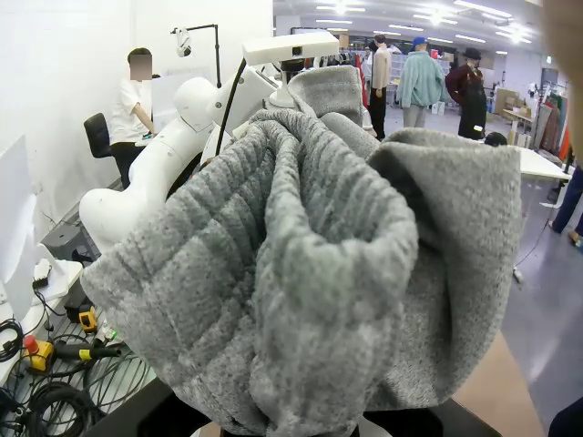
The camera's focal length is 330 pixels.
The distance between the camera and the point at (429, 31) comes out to 494 cm.
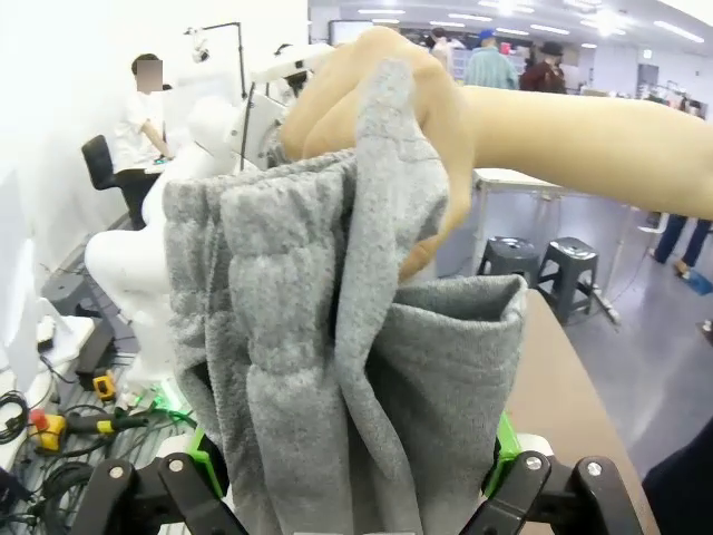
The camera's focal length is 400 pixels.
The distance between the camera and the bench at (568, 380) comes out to 66 cm.
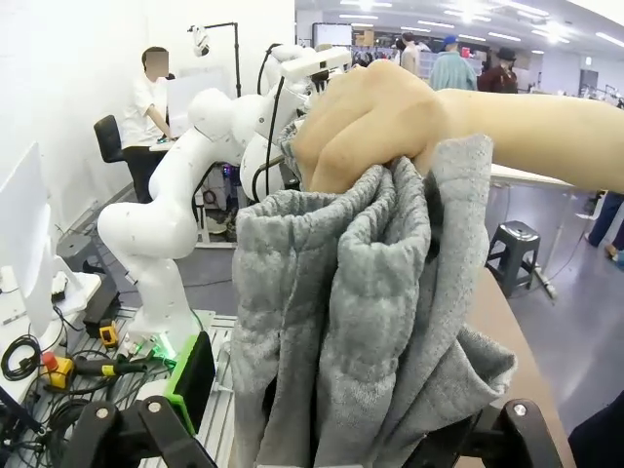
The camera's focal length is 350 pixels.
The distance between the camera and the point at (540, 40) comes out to 471 cm.
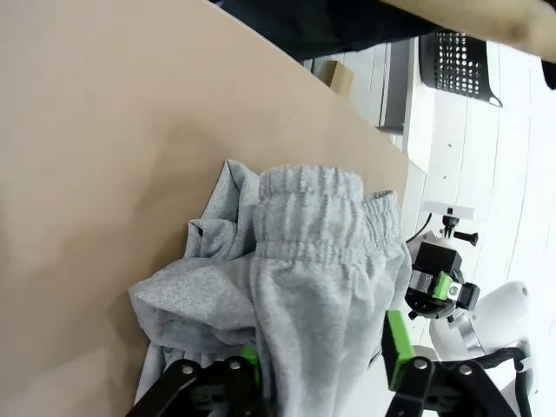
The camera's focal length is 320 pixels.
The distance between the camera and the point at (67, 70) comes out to 9 cm.
